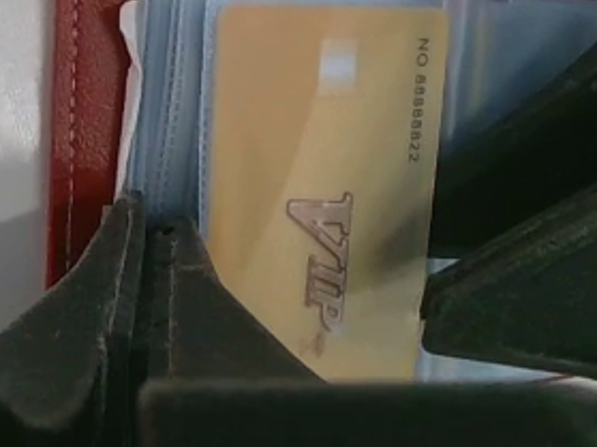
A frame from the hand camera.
Measured from the camera, the surface at (210, 180) is 0.148 m away.
Of the two, the surface at (174, 110) and the surface at (351, 266), the one nearest the camera is the surface at (174, 110).
Depth comparison of the surface at (478, 54) and the surface at (591, 345): the farther is the surface at (478, 54).
A straight line from the surface at (591, 345) to the surface at (95, 37) would be 0.100 m long.
The straight-line distance between the surface at (514, 302) and the surface at (478, 54) is 0.062 m.
The surface at (95, 37) sits 0.139 m from the camera.
The surface at (514, 302) sits 0.148 m from the camera.
Measured in 3D, the distance from the surface at (174, 110) to the surface at (210, 180) is 0.014 m.
